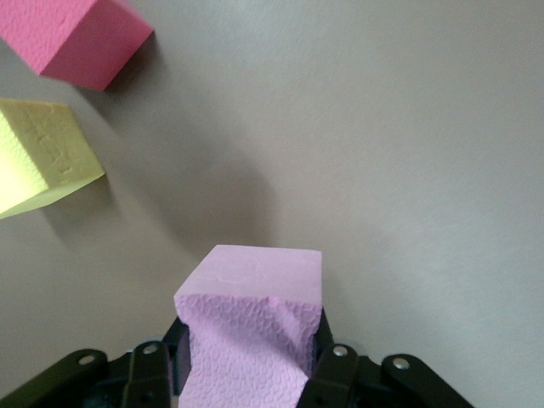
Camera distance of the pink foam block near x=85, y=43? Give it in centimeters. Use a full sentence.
The camera sees the pink foam block near x=85, y=43 at a depth of 19.3cm.

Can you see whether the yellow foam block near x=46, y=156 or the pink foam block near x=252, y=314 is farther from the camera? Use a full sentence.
Between the pink foam block near x=252, y=314 and the yellow foam block near x=46, y=156, the one that lies farther from the camera is the yellow foam block.

